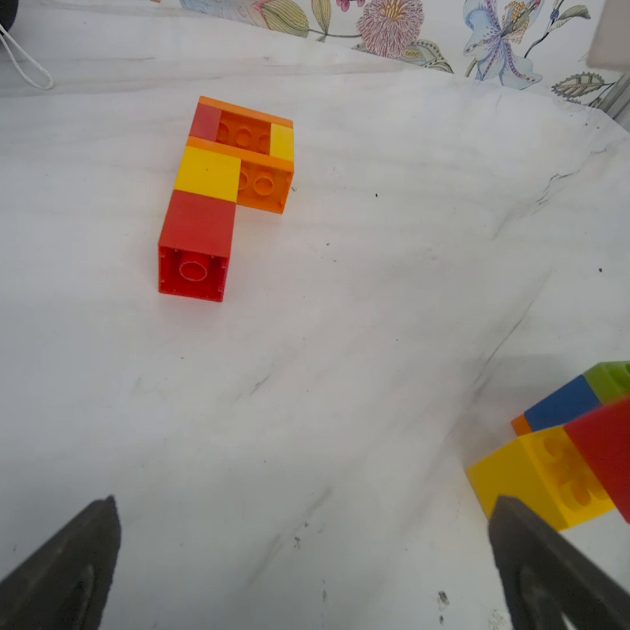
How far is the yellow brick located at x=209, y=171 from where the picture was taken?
21.1 cm.
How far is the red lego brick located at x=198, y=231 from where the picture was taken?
18.1 cm.
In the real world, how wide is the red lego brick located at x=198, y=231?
3.1 cm.
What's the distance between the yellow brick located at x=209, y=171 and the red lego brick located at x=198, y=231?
4.6 cm.
